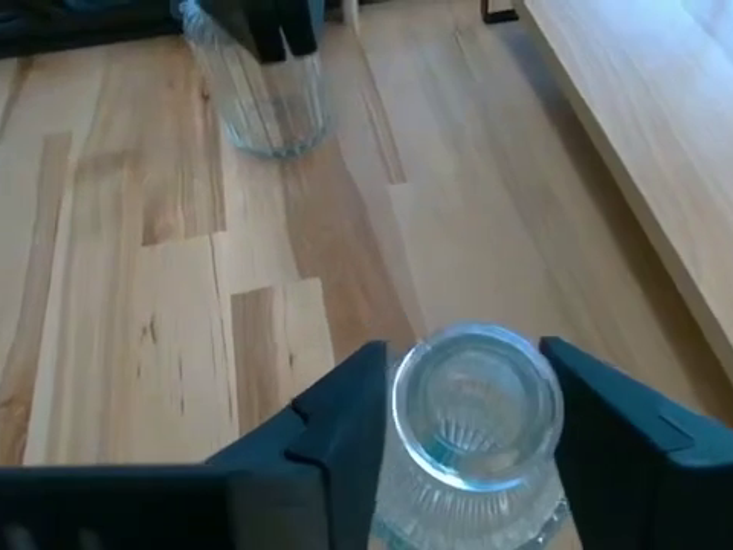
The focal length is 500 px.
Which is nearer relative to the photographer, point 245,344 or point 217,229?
point 245,344

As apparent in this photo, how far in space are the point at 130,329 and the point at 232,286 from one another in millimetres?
50

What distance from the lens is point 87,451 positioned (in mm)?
219

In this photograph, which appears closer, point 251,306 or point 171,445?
point 171,445

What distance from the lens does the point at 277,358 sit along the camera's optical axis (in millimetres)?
232

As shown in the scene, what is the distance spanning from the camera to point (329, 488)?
61 millimetres

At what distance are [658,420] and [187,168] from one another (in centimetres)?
28.5

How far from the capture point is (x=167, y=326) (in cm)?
24.5

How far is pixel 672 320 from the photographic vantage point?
220 millimetres

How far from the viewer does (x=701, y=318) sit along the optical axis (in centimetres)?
18.2

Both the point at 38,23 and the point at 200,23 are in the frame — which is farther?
the point at 38,23

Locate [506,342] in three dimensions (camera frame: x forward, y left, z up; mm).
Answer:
(92, -27, -13)

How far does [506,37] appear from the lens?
335 millimetres

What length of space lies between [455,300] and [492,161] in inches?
3.68

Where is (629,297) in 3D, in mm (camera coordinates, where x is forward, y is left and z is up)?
(228, -128, -11)

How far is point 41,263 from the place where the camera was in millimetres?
271

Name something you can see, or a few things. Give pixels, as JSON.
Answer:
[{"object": "clear vase", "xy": [472, 416]}]
